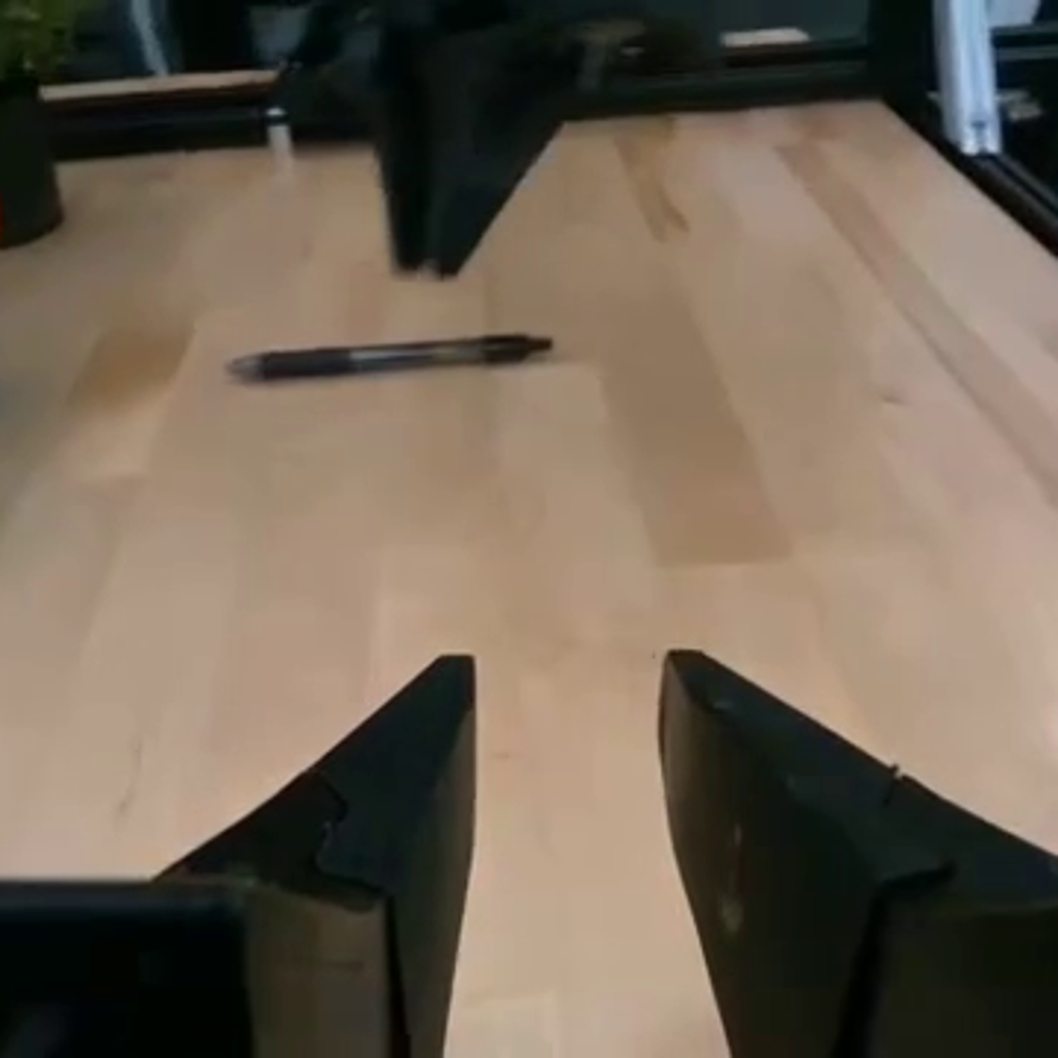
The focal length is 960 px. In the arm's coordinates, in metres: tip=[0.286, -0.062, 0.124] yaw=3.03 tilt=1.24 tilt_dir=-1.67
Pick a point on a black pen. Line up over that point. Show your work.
Black pen: pixel (489, 351)
Spot straight below the gripper: below the picture
Offset right in the picture ≈ -0.010 m
Offset up in the picture ≈ 0.309 m
Picture right, in the arm's axes = (cos(yaw), sin(yaw)) = (cos(3.03), sin(3.03)) = (-0.994, 0.111)
Picture up, in the arm's axes = (-sin(yaw), cos(yaw)) = (-0.111, -0.994)
Move = offset right × picture right + offset up × picture up = -0.010 × (-0.994, 0.111) + 0.309 × (-0.111, -0.994) = (-0.024, -0.308) m
Target = tip + move = (0.286, -0.062) + (-0.024, -0.308) = (0.262, -0.370) m
Distance to move = √((-0.024)² + (-0.308)²) = 0.309 m
Already lined up (within 0.02 m)? 0.309 ≥ 0.02, so no
